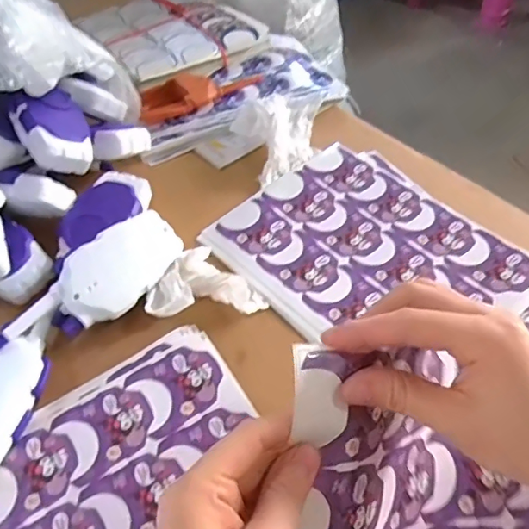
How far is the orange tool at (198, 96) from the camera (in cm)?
62.0
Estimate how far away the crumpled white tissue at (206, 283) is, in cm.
44.4
